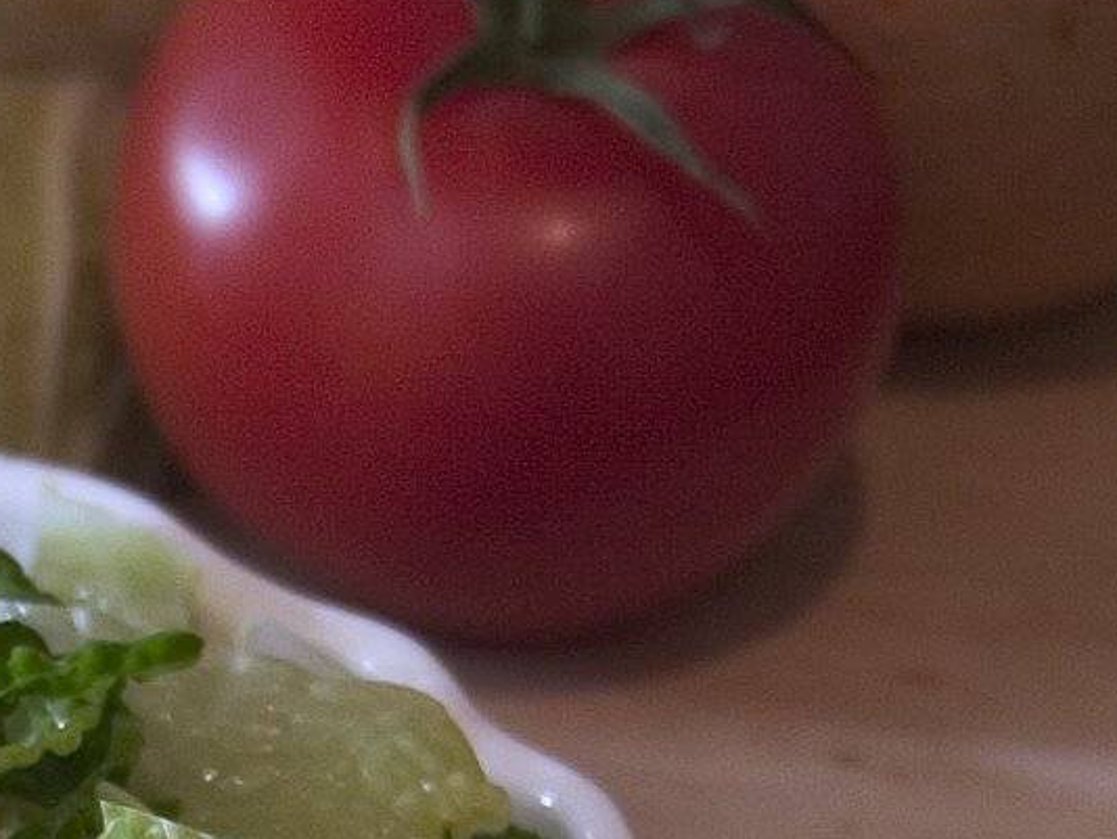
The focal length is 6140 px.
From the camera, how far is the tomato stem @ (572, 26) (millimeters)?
582 mm
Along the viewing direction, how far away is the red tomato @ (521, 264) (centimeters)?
57.0 cm
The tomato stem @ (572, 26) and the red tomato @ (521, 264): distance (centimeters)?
2.8 cm
